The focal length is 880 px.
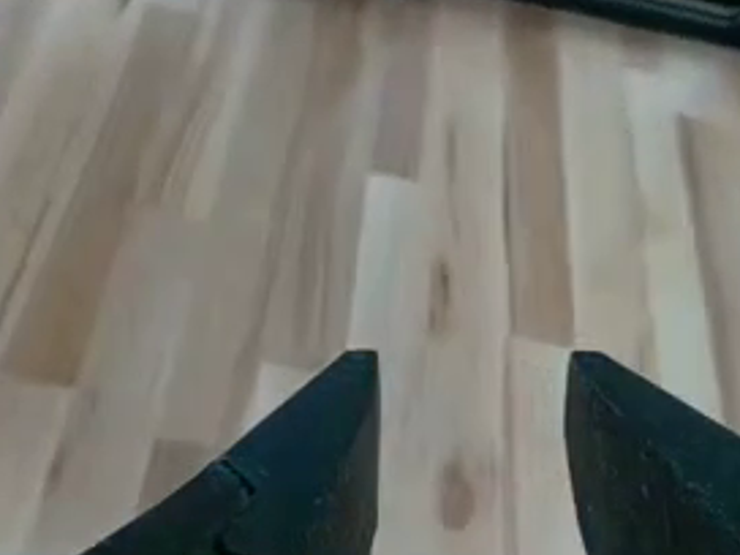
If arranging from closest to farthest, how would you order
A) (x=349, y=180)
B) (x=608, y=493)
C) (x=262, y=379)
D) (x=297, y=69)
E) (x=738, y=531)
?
(x=738, y=531)
(x=608, y=493)
(x=262, y=379)
(x=349, y=180)
(x=297, y=69)

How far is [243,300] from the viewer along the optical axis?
490 millimetres

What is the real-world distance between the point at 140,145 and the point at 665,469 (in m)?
0.499

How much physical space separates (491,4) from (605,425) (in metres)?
0.633

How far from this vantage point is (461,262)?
53.2 cm

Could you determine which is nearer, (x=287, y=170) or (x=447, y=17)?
(x=287, y=170)

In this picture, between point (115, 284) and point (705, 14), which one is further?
point (705, 14)

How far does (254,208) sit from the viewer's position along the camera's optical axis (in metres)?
0.526

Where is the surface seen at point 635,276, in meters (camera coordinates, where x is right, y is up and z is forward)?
(0.168, 0.001, 0.551)

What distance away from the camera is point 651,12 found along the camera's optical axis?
0.687m

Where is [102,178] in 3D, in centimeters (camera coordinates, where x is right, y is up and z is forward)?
(-15.6, 5.8, 51.8)

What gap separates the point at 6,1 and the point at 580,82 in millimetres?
403

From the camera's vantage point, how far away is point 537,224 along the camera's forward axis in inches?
22.02

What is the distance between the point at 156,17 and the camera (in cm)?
59.9

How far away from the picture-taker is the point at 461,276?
0.527 meters

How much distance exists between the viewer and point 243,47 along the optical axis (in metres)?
0.598

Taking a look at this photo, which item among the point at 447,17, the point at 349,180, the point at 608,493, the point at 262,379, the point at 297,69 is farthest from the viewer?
the point at 447,17

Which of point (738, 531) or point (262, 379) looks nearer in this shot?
point (738, 531)

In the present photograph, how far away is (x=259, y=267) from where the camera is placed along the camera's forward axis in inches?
19.82

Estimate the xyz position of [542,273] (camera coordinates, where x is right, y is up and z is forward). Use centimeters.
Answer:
(10.7, 0.3, 53.9)

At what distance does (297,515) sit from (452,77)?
0.579 meters

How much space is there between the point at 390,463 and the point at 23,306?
0.678 feet

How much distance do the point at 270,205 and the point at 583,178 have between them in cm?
21.4
